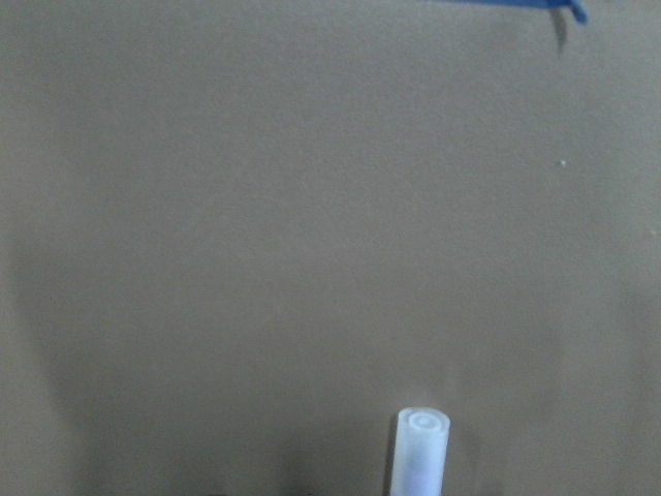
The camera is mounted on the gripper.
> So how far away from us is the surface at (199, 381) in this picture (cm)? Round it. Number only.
15
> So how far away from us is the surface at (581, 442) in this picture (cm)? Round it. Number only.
15
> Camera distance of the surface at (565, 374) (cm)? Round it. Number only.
15
